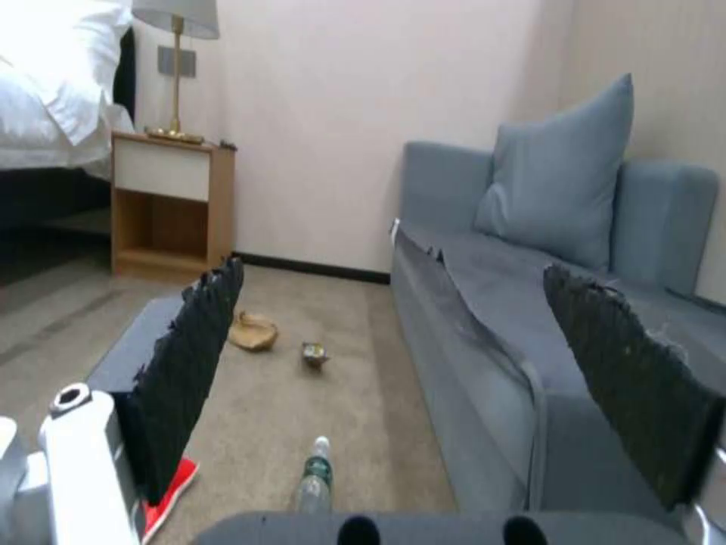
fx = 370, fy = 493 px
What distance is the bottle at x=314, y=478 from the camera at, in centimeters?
65.1 centimeters

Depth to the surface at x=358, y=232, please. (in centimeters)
196.6 centimeters

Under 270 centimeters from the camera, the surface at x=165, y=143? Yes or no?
Yes

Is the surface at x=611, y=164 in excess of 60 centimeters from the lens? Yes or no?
Yes

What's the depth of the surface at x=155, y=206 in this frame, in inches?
70.3 inches

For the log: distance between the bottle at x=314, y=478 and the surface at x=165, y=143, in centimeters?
125.1 centimeters

